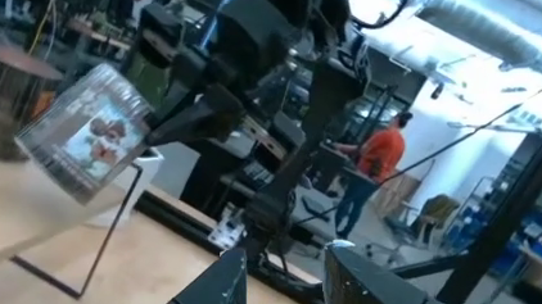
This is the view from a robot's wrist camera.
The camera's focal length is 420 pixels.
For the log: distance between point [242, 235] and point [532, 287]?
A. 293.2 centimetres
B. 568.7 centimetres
B
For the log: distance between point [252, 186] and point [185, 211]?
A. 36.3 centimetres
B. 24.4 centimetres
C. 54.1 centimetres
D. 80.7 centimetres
B
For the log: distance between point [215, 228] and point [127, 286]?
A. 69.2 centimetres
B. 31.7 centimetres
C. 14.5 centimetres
B
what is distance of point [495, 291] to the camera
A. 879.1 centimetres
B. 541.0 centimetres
B
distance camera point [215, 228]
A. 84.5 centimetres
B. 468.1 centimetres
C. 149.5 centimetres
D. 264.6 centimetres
A
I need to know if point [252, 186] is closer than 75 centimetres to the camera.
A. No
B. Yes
A
